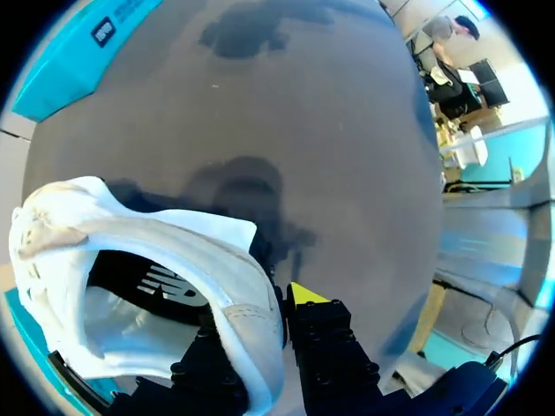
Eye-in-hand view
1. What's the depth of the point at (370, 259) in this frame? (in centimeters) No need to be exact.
About 22 cm.
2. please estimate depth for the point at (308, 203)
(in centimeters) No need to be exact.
About 20 cm.
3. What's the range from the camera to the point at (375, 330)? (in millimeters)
About 223 mm.
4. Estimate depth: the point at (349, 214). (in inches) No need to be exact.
About 8 in.
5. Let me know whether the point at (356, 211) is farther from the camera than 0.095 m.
Yes.
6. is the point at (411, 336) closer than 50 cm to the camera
Yes.
